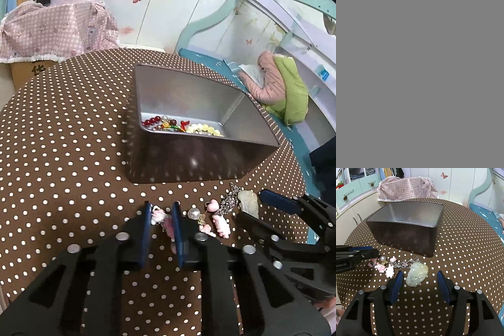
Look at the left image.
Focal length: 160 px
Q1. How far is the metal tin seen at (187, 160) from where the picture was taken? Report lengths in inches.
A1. 5 in

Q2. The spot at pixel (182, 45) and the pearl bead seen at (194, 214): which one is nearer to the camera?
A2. The pearl bead seen at (194, 214)

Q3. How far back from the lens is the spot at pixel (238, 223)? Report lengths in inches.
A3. 6 in

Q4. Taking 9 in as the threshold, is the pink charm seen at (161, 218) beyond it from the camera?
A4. No

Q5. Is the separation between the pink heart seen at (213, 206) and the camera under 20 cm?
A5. Yes

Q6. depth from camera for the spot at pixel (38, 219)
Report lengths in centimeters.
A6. 9 cm

